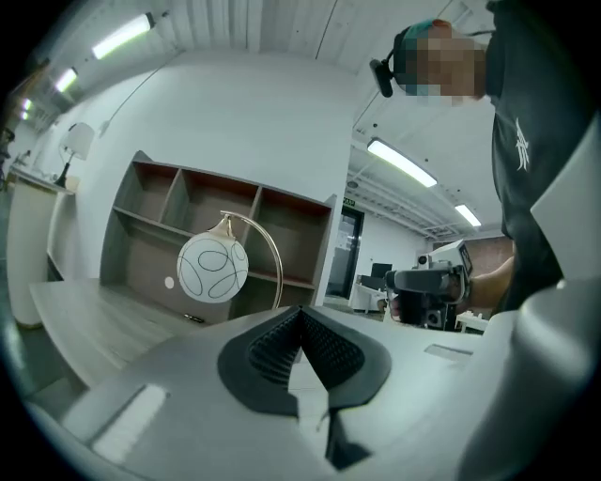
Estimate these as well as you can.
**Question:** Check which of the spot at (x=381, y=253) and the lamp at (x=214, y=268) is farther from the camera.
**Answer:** spot at (x=381, y=253)

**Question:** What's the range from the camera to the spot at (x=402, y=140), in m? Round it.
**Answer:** 1.44

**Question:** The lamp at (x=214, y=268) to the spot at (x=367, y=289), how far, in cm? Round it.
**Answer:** 318

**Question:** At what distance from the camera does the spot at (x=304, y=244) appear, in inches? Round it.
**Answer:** 23

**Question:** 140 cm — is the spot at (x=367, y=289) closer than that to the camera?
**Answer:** No

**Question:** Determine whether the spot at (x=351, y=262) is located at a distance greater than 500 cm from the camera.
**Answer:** No

